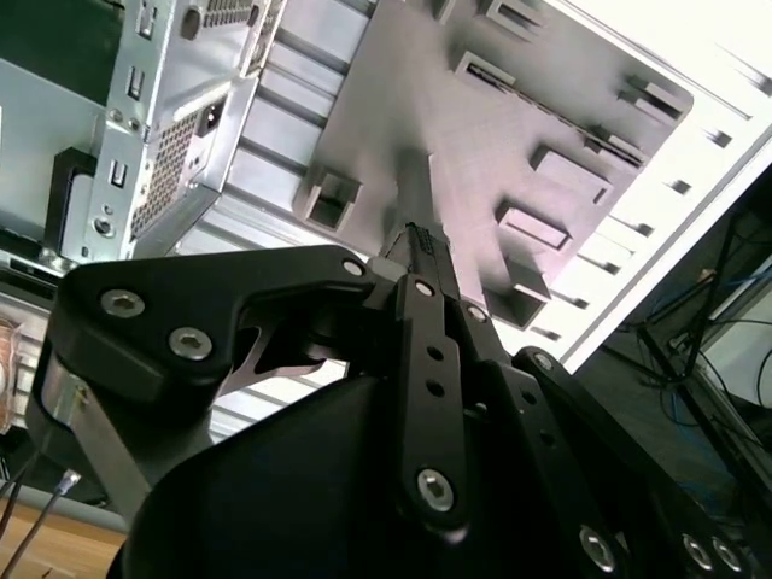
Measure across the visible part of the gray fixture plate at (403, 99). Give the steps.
Real span ≈ 21.4 cm
Edge pixels: (346, 81), (617, 197)
Span in pixels = √((617 − 346)² + (197 − 81)²) = 295 px
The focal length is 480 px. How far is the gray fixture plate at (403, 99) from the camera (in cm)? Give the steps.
Distance from the camera = focal length × real span ÷ span in pixels = 480 × 21.4 ÷ 295 = 34.8 cm
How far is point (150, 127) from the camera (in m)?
0.18
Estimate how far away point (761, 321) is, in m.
1.23
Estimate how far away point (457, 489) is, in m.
0.07
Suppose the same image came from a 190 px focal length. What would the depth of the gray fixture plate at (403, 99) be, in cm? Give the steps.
Distance from the camera = focal length × real span ÷ span in pixels = 190 × 21.4 ÷ 295 = 13.8 cm
